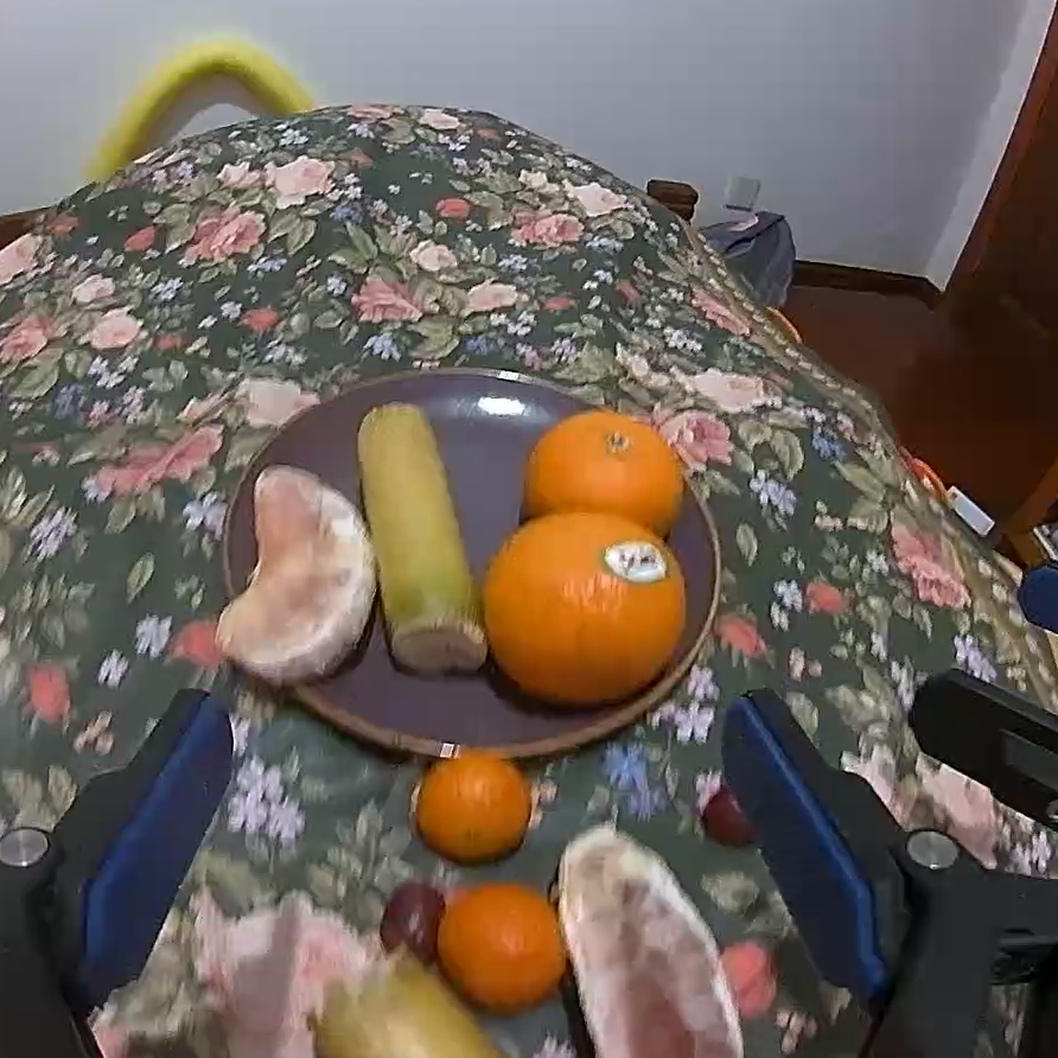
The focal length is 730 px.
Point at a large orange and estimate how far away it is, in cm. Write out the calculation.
Location: (586, 604)
Edges: (485, 613), (686, 603)
Apparent size = √((686 − 485)² + (613 − 603)²) = 201 px
Real size ≈ 6.4 cm
Depth = focal length × real size / apparent size = 730 × 6.4 / 201 = 23.2 cm
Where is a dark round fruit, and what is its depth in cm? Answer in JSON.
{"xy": [415, 904], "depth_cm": 18.3}
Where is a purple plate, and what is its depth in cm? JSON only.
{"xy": [488, 418], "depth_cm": 33.9}
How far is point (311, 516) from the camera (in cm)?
27.2
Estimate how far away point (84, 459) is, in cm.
30.6
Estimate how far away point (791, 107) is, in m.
1.497
